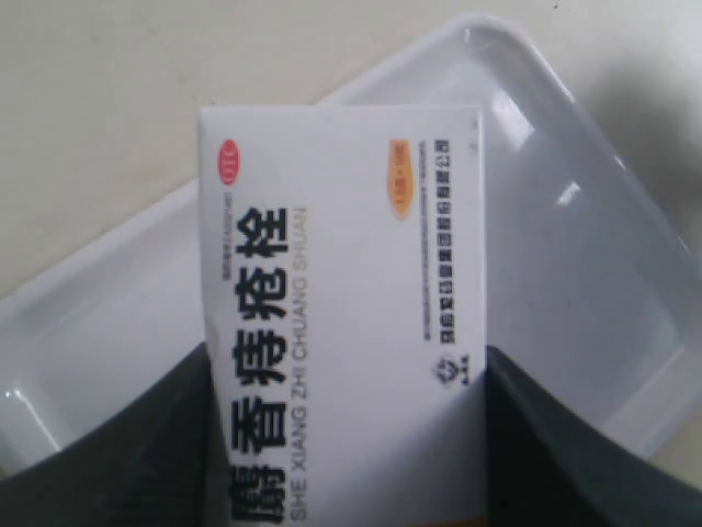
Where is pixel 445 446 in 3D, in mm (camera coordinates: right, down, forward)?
(17, 36, 95)

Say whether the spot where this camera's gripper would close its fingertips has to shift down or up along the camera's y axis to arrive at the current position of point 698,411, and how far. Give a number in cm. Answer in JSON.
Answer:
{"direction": "down", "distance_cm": 4.3}

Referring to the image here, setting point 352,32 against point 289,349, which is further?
point 352,32

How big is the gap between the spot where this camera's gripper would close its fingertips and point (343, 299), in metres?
0.033

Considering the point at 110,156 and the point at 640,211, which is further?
the point at 640,211

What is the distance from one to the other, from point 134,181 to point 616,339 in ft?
0.682

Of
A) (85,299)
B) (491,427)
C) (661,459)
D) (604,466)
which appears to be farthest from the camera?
(661,459)

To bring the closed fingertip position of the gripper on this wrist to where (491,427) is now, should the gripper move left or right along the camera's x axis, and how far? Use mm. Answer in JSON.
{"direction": "right", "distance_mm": 23}

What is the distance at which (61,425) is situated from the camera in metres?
0.184

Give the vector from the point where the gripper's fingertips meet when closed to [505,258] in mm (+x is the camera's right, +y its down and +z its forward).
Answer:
(64, -24, 109)

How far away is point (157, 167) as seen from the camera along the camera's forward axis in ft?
0.673

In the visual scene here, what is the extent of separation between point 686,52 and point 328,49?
18.4 centimetres

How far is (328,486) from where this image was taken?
0.216 feet

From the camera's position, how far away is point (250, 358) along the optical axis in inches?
3.69

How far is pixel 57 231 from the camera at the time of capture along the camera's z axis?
0.195 metres

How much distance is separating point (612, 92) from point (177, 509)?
257 millimetres

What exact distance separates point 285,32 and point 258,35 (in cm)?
1.2

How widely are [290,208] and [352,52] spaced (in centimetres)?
15.4

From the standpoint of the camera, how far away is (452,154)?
97 millimetres

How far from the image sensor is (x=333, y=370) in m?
0.094

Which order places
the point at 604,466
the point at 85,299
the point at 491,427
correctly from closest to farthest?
1. the point at 604,466
2. the point at 491,427
3. the point at 85,299

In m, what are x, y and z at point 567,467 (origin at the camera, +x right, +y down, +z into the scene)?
(0.028, 0.029, 0.069)

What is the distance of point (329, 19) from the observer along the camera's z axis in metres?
0.231

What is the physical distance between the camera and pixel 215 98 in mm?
214

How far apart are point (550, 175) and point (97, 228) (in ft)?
0.615

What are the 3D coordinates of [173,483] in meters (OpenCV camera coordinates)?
(-0.026, 0.036, 0.080)

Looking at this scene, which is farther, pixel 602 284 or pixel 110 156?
pixel 602 284
